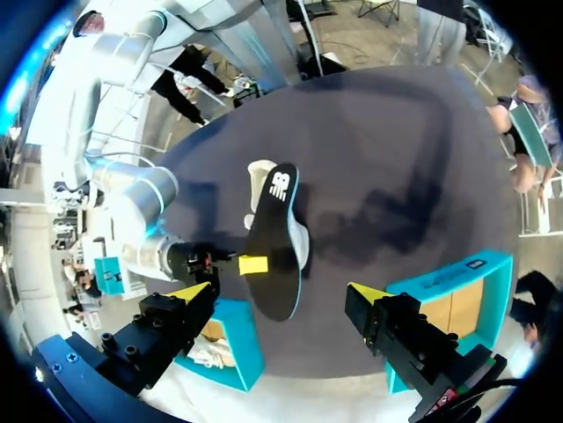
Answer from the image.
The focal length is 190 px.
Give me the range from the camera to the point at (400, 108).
15.3 inches
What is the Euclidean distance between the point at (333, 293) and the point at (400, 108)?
22.0 inches
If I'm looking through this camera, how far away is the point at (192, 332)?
3.0 inches
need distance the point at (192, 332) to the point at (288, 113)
22.7 inches
